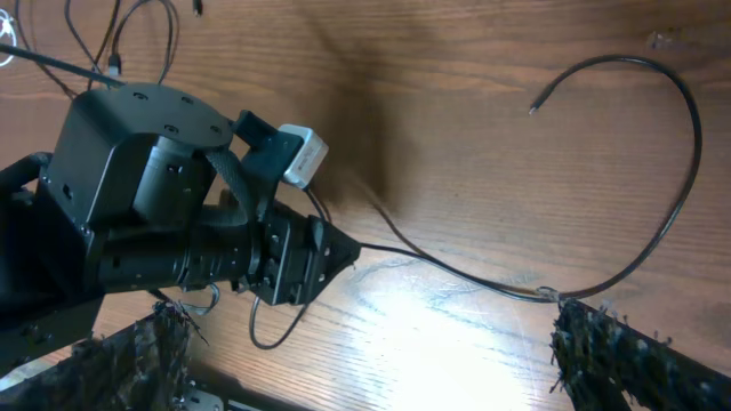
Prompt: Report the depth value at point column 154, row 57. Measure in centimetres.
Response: 53.8 centimetres

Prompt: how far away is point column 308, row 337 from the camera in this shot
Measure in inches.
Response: 17.4 inches

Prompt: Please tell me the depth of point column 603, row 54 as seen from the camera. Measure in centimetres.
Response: 33.9 centimetres

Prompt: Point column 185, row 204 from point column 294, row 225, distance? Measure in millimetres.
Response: 76 millimetres

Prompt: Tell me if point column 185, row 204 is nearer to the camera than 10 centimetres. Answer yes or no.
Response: no

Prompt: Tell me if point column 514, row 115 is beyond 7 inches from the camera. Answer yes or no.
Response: yes

